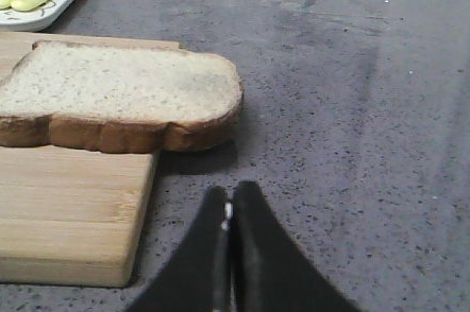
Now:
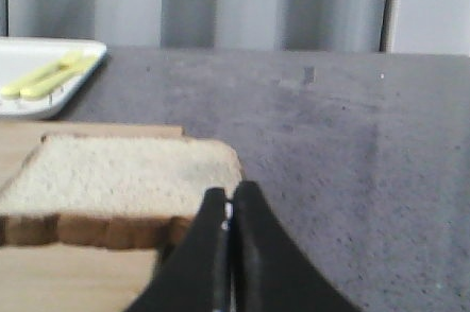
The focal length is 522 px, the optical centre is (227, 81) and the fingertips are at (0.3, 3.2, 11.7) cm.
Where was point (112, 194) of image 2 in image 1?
[106, 100]
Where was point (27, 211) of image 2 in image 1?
[17, 113]
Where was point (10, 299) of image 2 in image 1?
out of view
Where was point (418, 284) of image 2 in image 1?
[414, 195]
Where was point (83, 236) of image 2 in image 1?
[76, 138]
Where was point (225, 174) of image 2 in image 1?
[224, 86]
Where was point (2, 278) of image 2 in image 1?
out of view
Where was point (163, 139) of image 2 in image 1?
[159, 51]
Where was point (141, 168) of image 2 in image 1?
[137, 77]
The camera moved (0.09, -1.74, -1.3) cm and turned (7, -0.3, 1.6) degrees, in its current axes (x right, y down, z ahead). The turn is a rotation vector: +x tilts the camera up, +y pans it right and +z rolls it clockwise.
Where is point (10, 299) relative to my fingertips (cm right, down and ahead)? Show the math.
Same point in image 1: out of view, so can't triangulate
Estimated depth ≈ 23.8 cm
Right of the camera = (x − centre x) × depth ÷ focal length = (10 − 227) × 23.8 ÷ 522 = -9.9 cm
Down from the camera = (y − centre y) × depth ÷ focal length = (299 − 81) × 23.8 ÷ 522 = 9.9 cm
Offset = (right, down, depth) − fingertips = (-9.9, 9.9, 23.8) − (0.3, 3.2, 11.7) = (-10.2, 6.7, 12.1) cm
Between the fingers? no
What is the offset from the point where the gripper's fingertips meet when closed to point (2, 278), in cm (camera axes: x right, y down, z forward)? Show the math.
Same point in image 1: out of view, so can't triangulate
Estimated depth ≈ 25.1 cm
Right of the camera = (x − centre x) × depth ÷ focal length = (2 − 227) × 25.1 ÷ 522 = -10.8 cm
Down from the camera = (y − centre y) × depth ÷ focal length = (278 − 81) × 25.1 ÷ 522 = 9.5 cm
Offset = (right, down, depth) − fingertips = (-10.8, 9.5, 25.1) − (0.3, 3.2, 11.7) = (-11.1, 6.3, 13.4) cm
Between the fingers? no
